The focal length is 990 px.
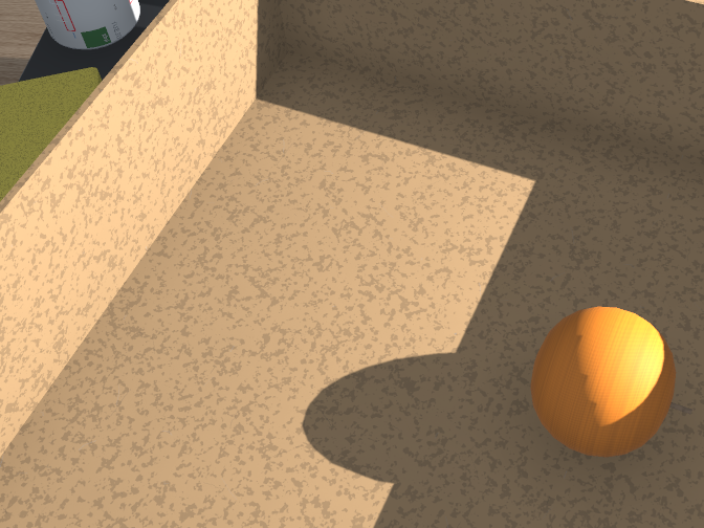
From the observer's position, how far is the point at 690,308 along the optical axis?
531mm

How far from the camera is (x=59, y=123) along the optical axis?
60.5 centimetres

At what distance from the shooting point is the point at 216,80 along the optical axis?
601mm

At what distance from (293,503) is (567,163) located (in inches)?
10.39

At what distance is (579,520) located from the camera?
1.541 feet

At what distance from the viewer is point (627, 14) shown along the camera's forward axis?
0.526 metres

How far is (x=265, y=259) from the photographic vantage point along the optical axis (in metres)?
0.578

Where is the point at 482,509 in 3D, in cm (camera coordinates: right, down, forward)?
(6.3, 11.9, 47.8)

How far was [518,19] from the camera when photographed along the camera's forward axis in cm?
56.3

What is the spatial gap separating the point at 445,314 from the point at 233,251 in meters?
0.132

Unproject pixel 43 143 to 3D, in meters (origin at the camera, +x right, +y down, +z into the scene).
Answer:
(-0.183, -0.072, 0.597)

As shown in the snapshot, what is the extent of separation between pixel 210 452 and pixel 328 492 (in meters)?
0.066

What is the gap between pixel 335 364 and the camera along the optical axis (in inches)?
20.97

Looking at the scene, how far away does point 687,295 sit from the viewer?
1.758ft

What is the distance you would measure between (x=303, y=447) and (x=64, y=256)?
0.158 meters

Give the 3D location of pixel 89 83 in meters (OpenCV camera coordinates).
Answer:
(-0.163, -0.113, 0.623)

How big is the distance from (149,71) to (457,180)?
19.1cm
